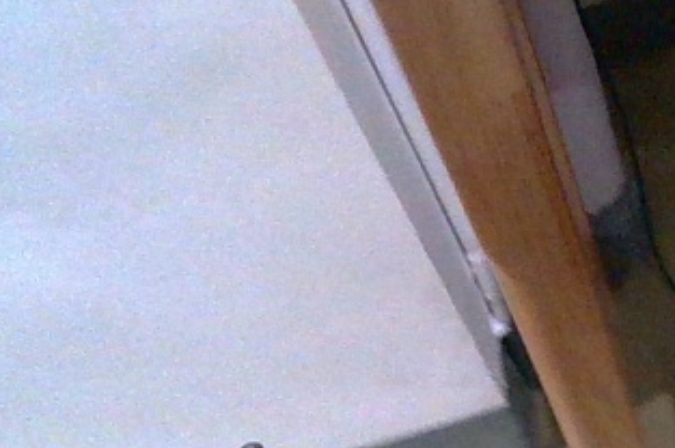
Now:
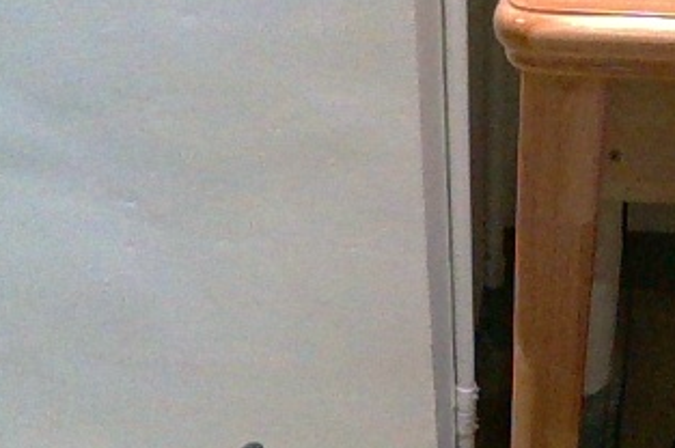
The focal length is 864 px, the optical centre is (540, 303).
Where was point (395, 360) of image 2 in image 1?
[387, 263]
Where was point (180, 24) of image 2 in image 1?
out of view
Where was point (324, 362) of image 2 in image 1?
[315, 293]
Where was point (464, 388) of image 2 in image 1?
[475, 256]
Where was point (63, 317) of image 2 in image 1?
[29, 349]
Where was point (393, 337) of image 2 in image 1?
[374, 240]
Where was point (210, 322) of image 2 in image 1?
[178, 297]
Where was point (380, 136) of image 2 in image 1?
[257, 30]
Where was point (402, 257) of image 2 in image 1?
[345, 155]
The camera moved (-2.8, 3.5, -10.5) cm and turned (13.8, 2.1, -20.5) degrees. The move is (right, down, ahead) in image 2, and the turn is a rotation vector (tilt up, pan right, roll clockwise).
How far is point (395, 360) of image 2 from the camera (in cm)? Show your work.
In image 1: (387, 263)
Lens distortion: small
Without the rotation = (387, 263) rotated by (-13.8, -2.1, 20.5) degrees = (340, 411)
Shift in x = 340 - 395 = -55 px
Pixels from centre = 340 - 540 = -200 px
Depth = (focal length * move right - pixels from centre * move ahead) / shift = (864 * (-2.8) - (-200) * (-10.5)) / (-55) = (-2419.2 - 2100) / (-55) = -4519.2 / (-55) = 82.2 cm
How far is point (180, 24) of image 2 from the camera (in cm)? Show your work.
In image 1: out of view, so can't triangulate
Depth ≈ 65.7 cm
